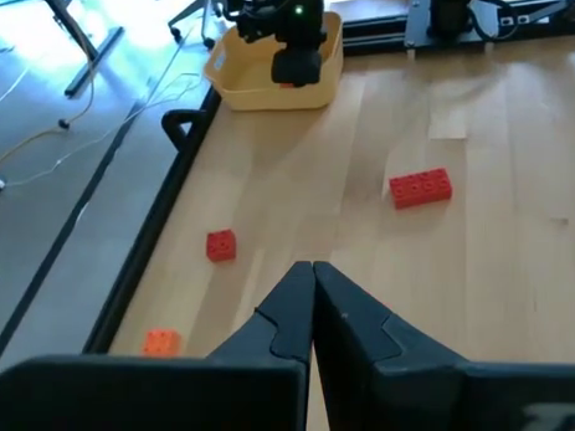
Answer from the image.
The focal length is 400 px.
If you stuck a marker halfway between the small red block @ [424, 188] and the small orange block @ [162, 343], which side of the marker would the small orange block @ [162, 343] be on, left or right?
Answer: left
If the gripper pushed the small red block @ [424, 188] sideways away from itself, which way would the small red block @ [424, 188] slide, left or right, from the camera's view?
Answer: right
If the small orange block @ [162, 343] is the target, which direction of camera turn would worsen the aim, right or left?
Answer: right
